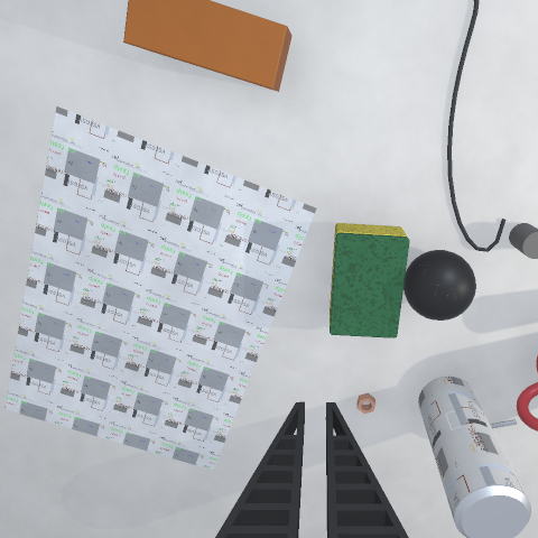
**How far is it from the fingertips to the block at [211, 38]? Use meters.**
0.24

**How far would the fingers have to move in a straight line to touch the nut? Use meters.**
0.24

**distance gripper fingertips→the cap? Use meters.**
0.23

